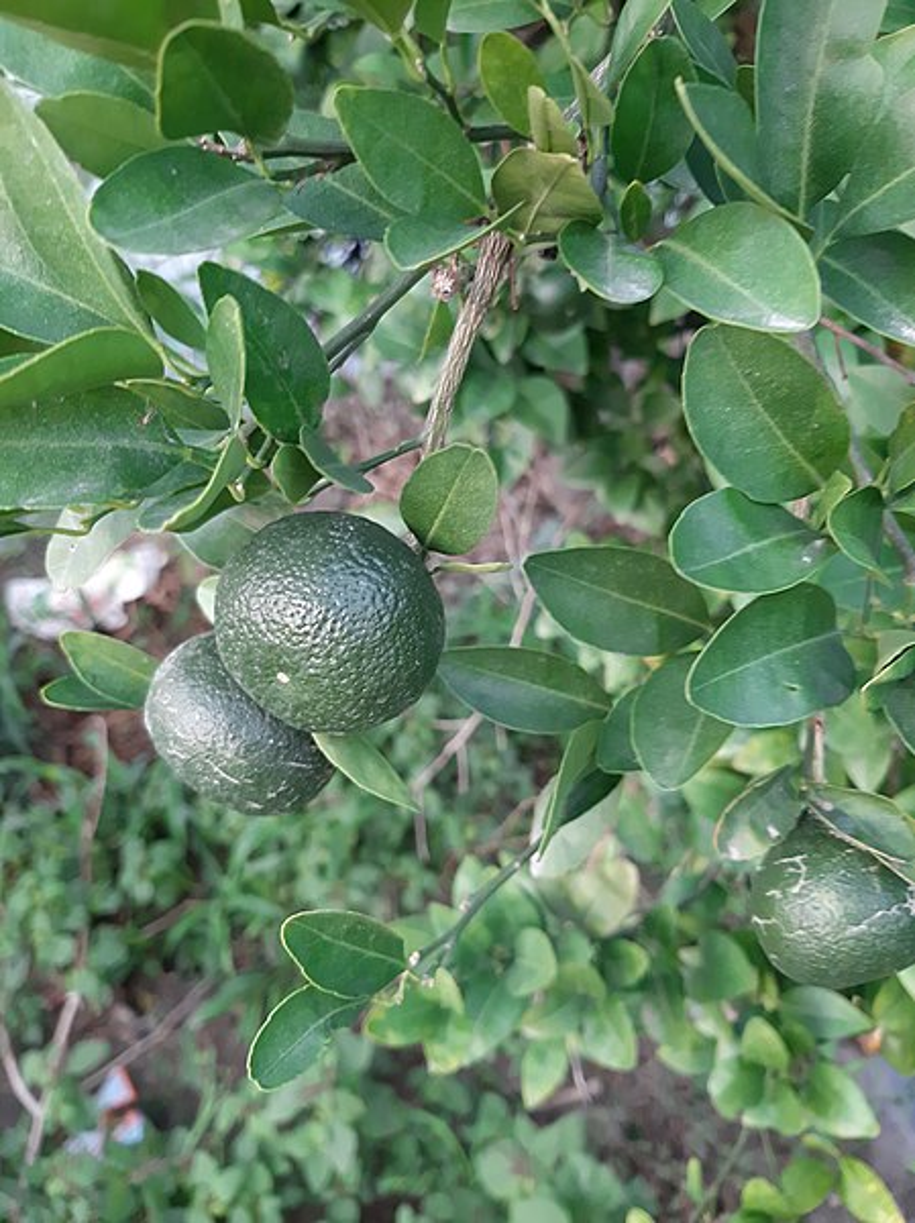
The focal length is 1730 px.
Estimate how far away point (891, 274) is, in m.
0.41
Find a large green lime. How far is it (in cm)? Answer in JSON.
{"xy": [329, 622], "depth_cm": 41.5}
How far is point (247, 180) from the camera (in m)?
0.38
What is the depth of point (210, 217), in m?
0.37
